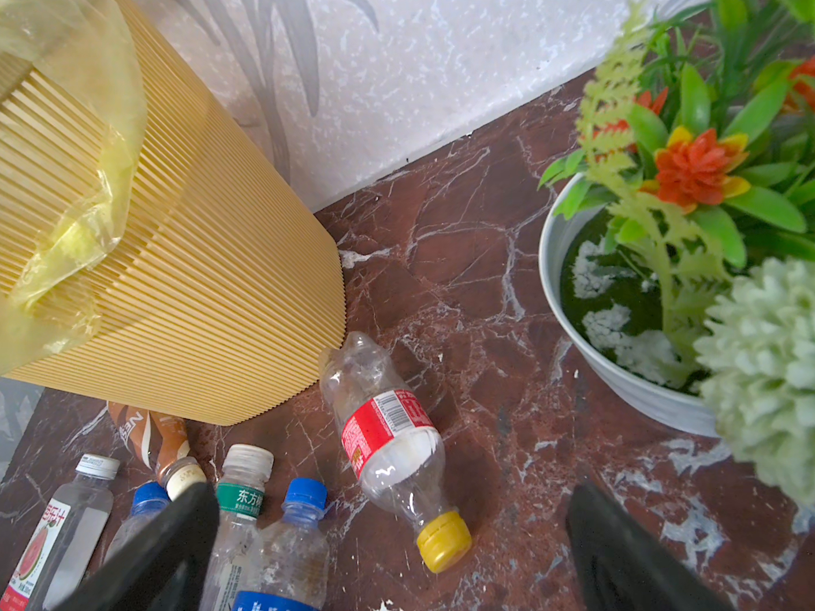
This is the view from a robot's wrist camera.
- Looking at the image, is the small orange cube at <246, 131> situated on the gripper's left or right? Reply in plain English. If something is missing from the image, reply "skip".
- skip
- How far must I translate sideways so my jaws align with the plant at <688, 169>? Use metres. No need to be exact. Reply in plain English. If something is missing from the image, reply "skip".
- About 0.10 meters to the right, I think.
